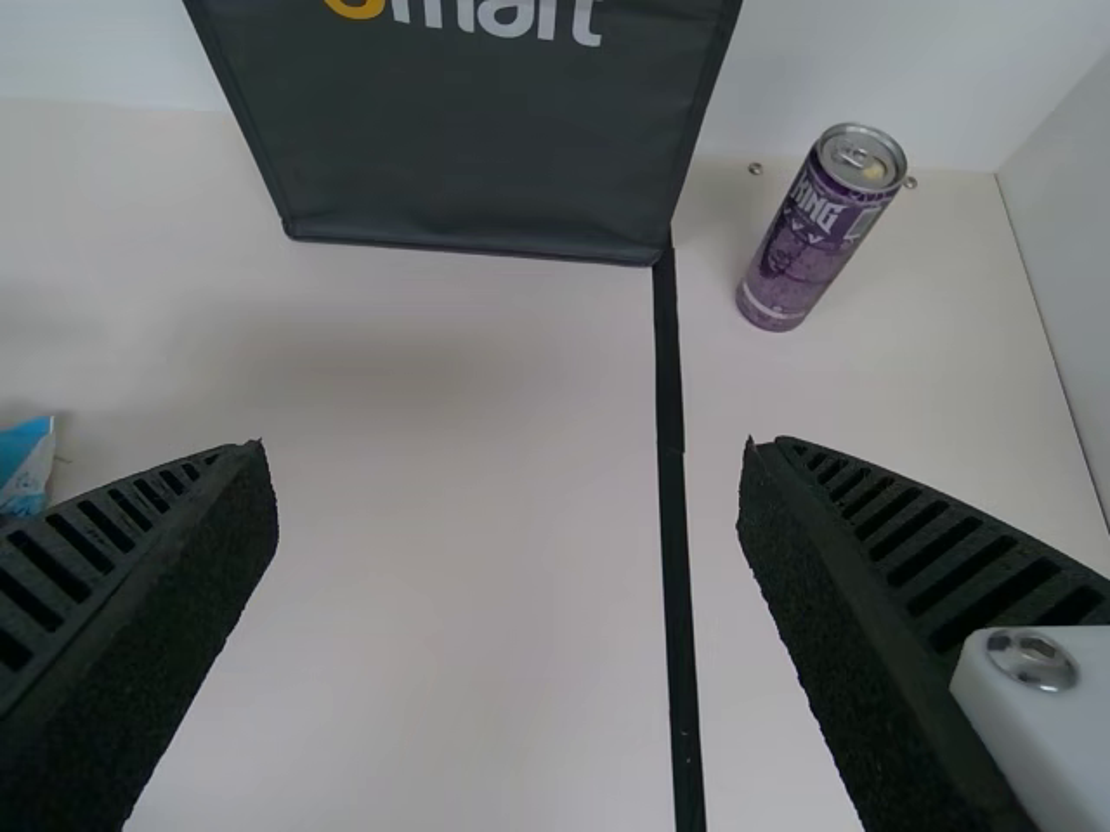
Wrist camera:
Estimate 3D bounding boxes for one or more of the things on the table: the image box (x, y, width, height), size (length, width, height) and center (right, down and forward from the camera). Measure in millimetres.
- purple soda can: [737, 123, 170, 208], [68, 56, 142], [176, -119, 470] mm

